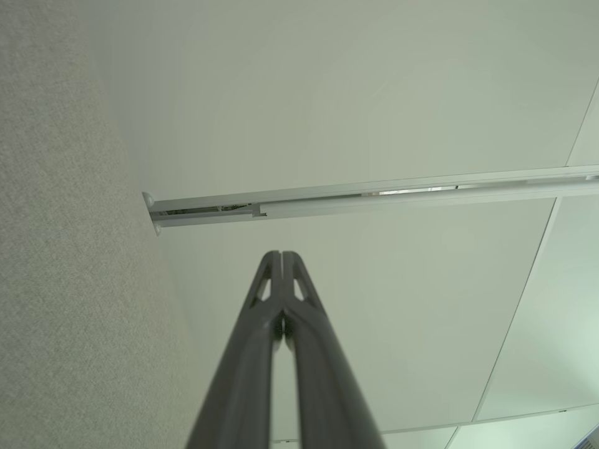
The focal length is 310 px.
> Depth reading at the spot at (476, 265)?
(A) 1870 mm (B) 3973 mm (C) 880 mm
C
> Which one is more distant from the lens: the spot at (82, 200) or the spot at (160, 295)?
(A) the spot at (82, 200) (B) the spot at (160, 295)
B
> The spot at (82, 200) from the spot at (417, 226), distance?
(A) 154 mm (B) 440 mm (C) 260 mm (D) 744 mm
D
> How far is the spot at (476, 265) to the spot at (258, 173)?
(A) 233 mm (B) 675 mm (C) 396 mm
B
> The spot at (90, 83) is how far from the camera?
(A) 67 mm (B) 285 mm (C) 138 mm
B
> The spot at (417, 226) — depth?
(A) 802 mm (B) 458 mm
A
